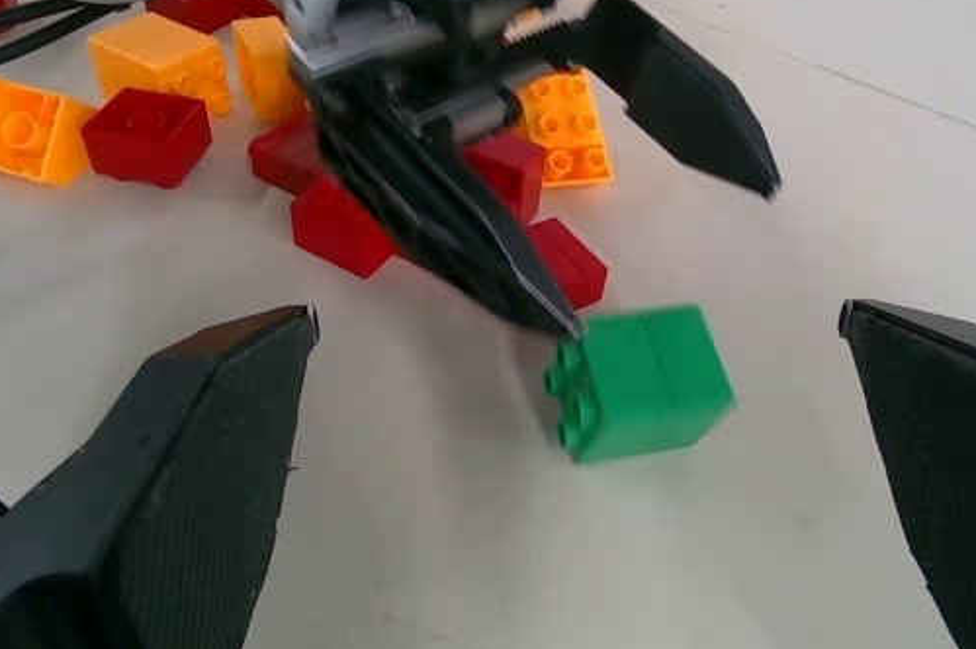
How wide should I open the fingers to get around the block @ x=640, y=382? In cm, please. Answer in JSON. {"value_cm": 4.8}
